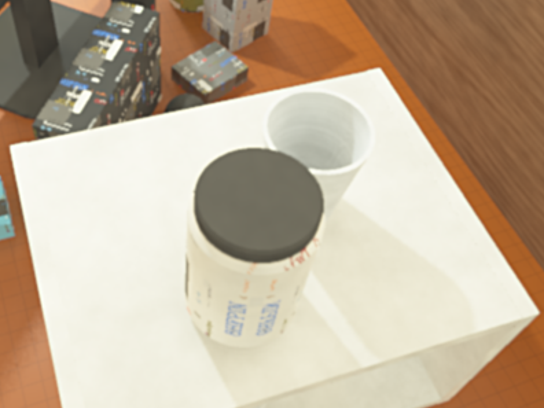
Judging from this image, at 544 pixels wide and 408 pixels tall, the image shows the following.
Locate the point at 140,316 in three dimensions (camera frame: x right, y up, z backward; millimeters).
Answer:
(-101, -87, -511)

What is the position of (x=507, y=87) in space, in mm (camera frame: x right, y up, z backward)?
(273, 136, -808)

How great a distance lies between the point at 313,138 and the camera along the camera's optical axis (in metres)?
0.57

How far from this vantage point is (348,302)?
0.54 metres

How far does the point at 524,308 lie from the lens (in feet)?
1.83

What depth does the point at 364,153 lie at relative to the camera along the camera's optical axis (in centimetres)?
51.9

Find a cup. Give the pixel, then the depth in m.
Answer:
(322, 138), 0.570 m

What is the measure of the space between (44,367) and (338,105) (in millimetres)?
415

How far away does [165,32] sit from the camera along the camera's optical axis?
1004 millimetres

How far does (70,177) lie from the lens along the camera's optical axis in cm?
57.6

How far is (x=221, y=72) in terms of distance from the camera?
0.93 metres

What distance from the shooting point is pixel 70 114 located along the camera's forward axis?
2.281ft

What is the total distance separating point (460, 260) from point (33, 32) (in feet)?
2.05

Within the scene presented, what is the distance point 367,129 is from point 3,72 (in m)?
0.60
